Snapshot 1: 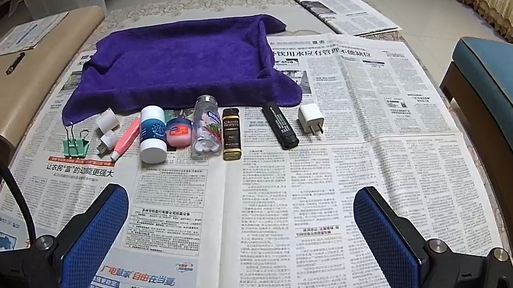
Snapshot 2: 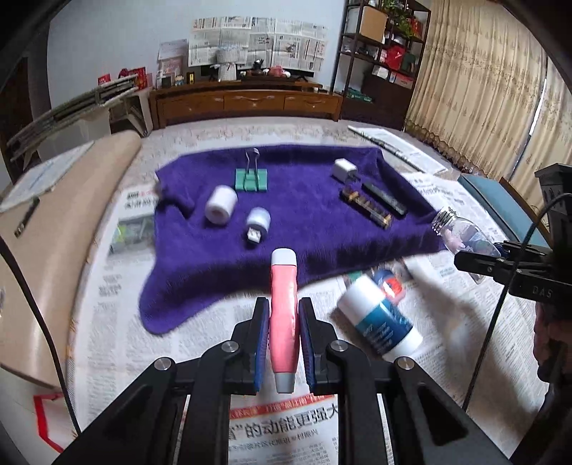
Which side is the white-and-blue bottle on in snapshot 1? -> left
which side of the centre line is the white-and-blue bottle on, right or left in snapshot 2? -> right
